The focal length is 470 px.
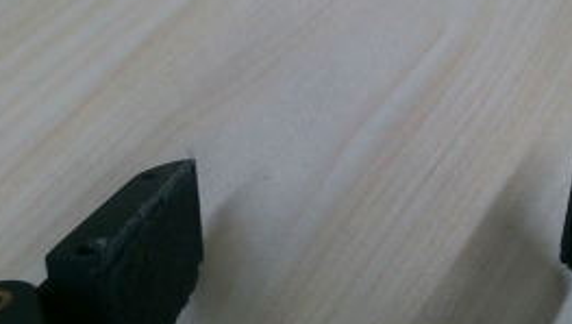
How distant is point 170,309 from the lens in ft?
0.266

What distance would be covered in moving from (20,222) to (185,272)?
0.053 meters

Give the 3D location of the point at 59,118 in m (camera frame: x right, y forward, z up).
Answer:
(-0.056, 0.124, 0.011)

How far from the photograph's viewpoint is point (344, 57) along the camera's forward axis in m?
0.121

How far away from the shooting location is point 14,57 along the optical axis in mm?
131

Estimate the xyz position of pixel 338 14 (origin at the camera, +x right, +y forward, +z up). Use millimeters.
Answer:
(14, 125, 40)

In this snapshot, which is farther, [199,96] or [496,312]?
[199,96]

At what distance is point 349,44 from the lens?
12.2cm

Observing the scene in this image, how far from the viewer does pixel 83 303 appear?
6.5 centimetres

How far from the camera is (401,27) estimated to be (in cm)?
12.2

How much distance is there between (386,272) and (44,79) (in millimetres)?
99

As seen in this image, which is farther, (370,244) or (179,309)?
(370,244)

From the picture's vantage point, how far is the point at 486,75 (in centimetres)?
11.5

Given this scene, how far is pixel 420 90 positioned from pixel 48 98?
9.4 cm

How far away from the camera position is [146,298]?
74mm

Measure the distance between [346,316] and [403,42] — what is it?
0.070m

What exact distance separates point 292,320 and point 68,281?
5.1 centimetres

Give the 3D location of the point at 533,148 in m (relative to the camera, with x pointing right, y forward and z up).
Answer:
(0.060, 0.107, 0.003)

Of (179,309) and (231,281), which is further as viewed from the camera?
(231,281)

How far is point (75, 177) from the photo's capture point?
0.118 m

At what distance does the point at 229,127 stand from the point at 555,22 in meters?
0.090
